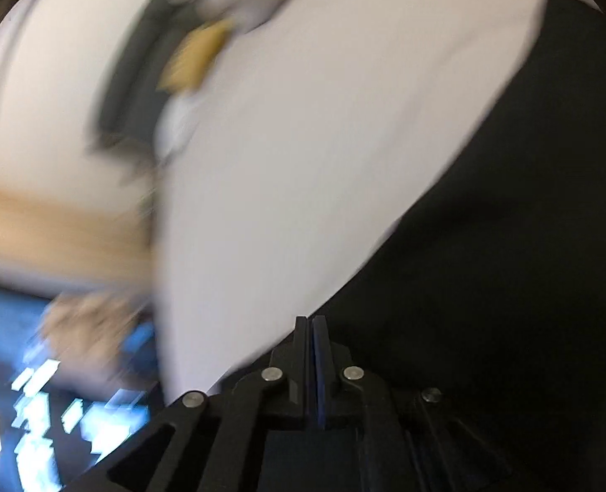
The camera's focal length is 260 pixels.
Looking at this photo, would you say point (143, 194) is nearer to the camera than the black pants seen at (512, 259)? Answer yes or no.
No.
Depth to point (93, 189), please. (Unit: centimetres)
~152.2 centimetres.
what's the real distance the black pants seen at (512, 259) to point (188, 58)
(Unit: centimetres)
~138.5 centimetres.
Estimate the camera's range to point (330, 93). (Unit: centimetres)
~22.8 centimetres.
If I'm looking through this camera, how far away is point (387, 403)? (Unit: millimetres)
~61 millimetres.
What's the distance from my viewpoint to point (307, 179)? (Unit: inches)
~8.8 inches.
